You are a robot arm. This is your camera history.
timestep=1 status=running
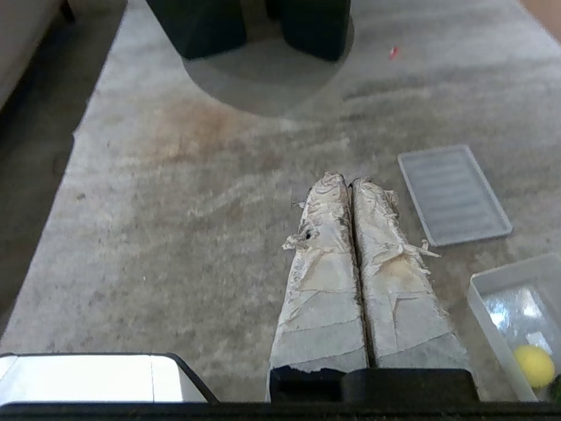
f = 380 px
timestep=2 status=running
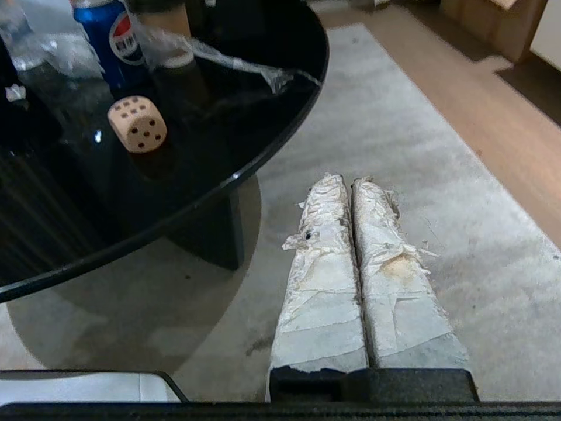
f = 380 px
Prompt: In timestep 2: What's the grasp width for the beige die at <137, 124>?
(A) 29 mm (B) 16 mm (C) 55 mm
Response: C

